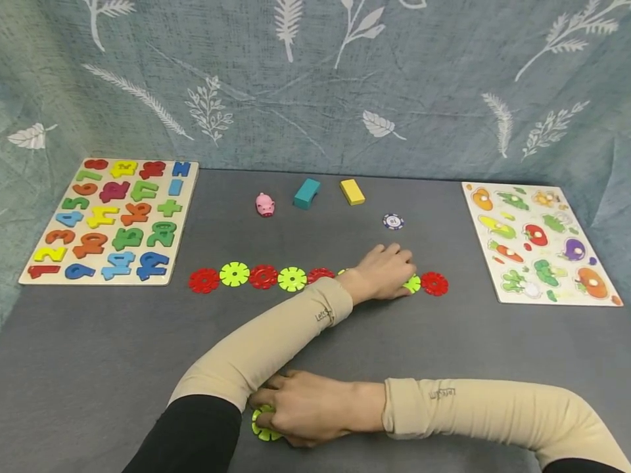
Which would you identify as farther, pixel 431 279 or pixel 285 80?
pixel 431 279

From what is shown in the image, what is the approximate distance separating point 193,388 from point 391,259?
0.32m

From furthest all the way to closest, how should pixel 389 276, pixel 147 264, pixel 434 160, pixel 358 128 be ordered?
pixel 434 160, pixel 358 128, pixel 147 264, pixel 389 276

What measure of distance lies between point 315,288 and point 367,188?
34.2cm

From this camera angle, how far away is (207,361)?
318 mm

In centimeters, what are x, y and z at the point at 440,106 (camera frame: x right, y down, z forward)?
(21.7, -25.1, 56.2)

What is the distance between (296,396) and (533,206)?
2.056 feet

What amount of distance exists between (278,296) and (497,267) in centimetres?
39.6

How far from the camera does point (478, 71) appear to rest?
50.6cm

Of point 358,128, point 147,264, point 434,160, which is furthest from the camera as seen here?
point 434,160

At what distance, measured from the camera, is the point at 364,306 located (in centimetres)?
53.5

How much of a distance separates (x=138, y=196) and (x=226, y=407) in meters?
0.47

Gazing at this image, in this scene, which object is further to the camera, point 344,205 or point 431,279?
point 344,205

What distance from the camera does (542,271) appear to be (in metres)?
0.59

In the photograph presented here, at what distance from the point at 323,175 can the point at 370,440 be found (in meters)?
0.52

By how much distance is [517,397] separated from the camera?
33.4 centimetres

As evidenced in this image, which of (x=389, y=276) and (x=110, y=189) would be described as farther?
(x=110, y=189)

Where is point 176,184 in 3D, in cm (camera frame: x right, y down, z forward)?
(-26.5, -11.0, 61.9)

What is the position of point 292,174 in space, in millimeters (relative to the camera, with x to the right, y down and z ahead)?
(-48, -146, 682)

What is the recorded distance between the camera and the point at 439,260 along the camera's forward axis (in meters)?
0.59

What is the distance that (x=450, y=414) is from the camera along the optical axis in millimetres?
335

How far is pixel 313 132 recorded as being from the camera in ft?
1.97

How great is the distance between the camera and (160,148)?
2.065 ft
